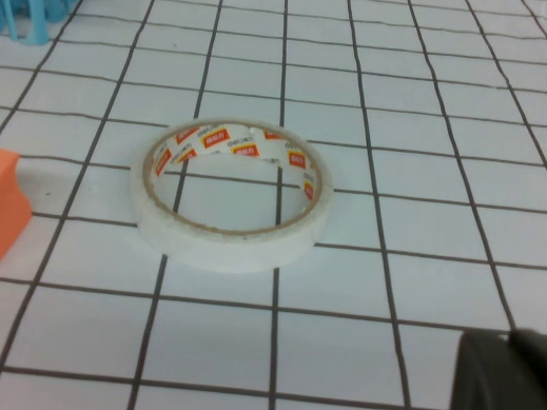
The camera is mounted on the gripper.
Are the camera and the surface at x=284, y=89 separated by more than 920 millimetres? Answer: No
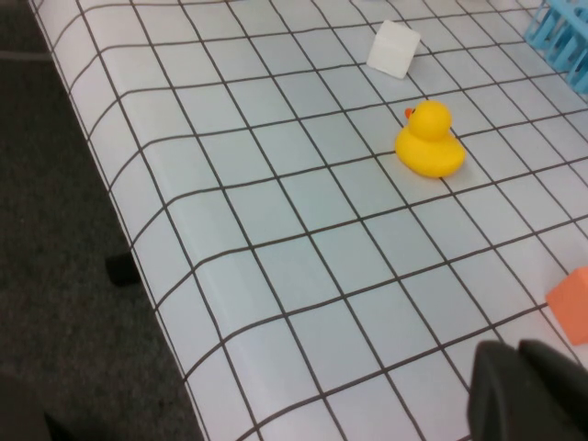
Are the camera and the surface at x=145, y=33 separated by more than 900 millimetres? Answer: No
